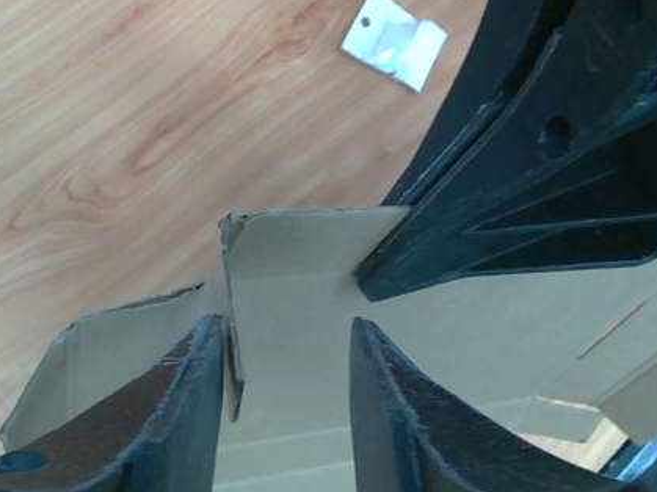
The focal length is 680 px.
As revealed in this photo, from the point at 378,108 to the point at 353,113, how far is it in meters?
0.019

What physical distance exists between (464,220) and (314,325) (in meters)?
0.064

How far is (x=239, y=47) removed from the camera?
0.463 metres

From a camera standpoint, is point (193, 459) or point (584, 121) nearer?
point (193, 459)

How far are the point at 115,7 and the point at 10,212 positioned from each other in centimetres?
15.5

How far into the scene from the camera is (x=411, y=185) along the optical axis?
172 mm

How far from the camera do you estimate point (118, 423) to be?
84 millimetres

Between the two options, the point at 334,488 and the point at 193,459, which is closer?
the point at 193,459

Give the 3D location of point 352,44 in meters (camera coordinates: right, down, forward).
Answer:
(0.016, -0.141, 0.478)

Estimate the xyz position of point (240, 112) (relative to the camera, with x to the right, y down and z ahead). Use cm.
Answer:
(-6.0, -9.0, 45.5)

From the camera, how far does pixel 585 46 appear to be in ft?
0.400

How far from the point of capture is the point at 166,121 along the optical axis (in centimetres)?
44.2

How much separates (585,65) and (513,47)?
23 mm

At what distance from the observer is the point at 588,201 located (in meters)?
0.167

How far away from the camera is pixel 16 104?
0.420m

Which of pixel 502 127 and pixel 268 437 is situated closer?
pixel 502 127

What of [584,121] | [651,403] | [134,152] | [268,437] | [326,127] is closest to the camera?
[584,121]

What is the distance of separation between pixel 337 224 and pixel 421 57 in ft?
1.157

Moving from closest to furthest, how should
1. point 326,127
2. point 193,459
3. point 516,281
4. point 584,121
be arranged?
point 193,459, point 584,121, point 516,281, point 326,127

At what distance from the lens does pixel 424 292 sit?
8.34 inches

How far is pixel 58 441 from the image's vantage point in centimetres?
7.8

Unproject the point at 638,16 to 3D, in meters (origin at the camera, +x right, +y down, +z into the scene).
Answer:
(0.049, -0.037, 0.110)

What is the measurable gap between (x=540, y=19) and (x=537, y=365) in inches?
7.51
